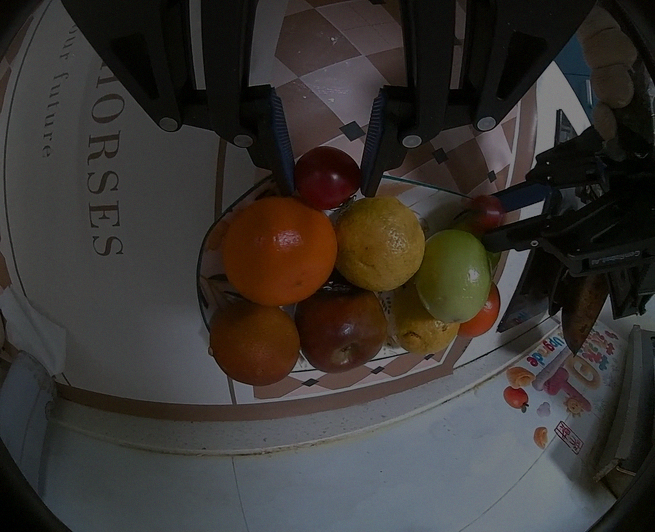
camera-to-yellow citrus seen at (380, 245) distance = 133 mm.
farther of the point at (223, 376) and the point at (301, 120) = The point at (223, 376).
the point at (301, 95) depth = 137 mm.
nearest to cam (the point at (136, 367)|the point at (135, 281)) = The point at (135, 281).
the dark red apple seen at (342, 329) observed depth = 144 mm.
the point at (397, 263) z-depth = 136 mm.
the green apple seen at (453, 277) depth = 137 mm.
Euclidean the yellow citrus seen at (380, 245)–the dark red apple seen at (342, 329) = 54 mm.
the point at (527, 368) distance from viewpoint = 365 mm.
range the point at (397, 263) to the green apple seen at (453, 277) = 37 mm.
